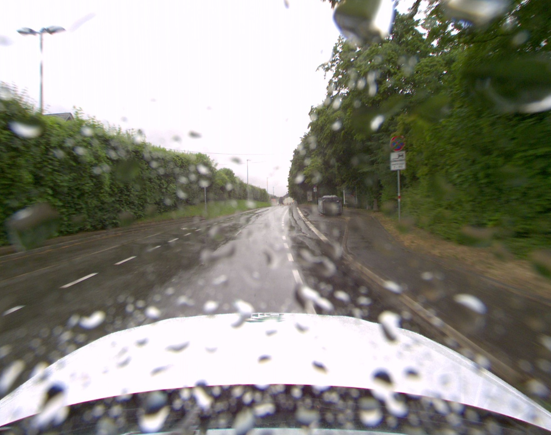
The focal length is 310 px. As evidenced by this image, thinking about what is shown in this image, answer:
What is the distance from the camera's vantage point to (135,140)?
16.5 m

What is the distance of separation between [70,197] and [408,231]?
1283cm

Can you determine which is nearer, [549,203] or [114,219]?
[549,203]

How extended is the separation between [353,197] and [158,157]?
68.1ft

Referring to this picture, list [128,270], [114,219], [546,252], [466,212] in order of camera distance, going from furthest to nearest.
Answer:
1. [128,270]
2. [114,219]
3. [466,212]
4. [546,252]

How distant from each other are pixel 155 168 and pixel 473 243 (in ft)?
55.3

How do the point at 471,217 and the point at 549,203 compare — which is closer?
the point at 549,203

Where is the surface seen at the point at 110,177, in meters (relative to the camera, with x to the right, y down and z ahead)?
(-7.71, -1.83, 13.81)

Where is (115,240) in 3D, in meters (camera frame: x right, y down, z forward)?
(-6.07, 0.83, 11.42)

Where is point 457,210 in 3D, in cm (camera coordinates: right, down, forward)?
(451, -21, 816)

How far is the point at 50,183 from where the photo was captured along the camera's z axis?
34.1ft

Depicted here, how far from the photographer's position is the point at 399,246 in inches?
344

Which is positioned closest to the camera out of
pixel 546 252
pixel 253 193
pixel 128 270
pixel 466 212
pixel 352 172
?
pixel 546 252

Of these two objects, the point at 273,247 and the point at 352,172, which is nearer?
the point at 273,247

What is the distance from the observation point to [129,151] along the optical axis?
1546cm

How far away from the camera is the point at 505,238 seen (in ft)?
21.5

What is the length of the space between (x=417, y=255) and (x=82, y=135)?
41.9 ft

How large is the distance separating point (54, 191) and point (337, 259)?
1022cm

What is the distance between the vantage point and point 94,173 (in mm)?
12937

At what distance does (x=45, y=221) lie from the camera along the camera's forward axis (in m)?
10.8

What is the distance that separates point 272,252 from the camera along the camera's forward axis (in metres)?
8.70

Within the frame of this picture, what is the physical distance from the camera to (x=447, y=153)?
28.2 ft

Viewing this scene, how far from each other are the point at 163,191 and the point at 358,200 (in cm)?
2035
